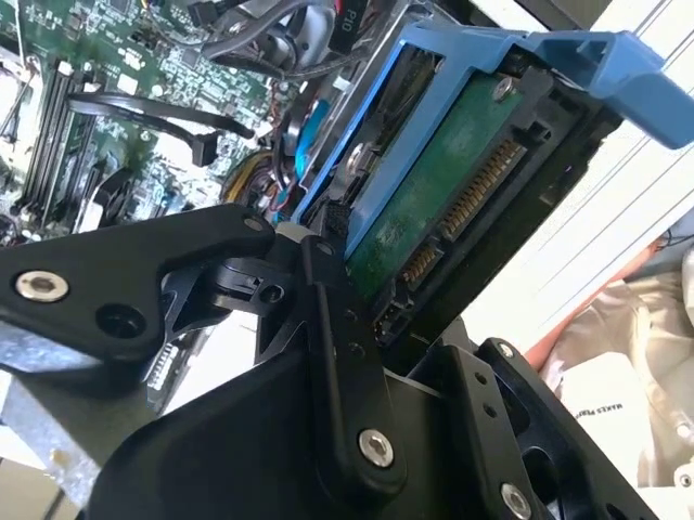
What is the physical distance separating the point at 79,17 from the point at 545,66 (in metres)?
0.36

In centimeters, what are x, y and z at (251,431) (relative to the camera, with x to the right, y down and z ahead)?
(-1.4, 2.6, 6.4)

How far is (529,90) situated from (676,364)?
31.51 inches

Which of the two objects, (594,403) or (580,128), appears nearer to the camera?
(580,128)

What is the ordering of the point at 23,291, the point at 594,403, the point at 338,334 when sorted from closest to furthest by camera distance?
the point at 23,291
the point at 338,334
the point at 594,403

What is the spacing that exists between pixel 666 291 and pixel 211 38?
798 millimetres

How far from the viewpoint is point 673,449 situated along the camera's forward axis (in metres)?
0.59

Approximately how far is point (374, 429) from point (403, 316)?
0.04 meters

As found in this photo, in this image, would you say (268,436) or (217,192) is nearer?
(268,436)

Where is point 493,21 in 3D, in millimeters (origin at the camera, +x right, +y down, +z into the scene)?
(67, -107, 191)

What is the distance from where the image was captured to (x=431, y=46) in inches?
5.33

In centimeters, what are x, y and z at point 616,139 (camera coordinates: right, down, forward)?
(24.7, -10.9, 38.7)

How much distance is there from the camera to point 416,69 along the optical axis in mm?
144

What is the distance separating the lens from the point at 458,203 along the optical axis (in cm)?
9.8

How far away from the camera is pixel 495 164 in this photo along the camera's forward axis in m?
0.09

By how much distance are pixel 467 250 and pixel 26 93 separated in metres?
0.40

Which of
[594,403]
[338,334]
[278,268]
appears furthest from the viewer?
[594,403]

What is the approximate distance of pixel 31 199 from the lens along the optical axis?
0.38m

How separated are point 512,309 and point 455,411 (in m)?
0.44

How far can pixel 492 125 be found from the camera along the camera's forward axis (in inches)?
3.65

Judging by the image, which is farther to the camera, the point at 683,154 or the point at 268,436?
the point at 683,154

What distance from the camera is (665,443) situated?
595mm

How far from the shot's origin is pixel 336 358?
0.08 metres
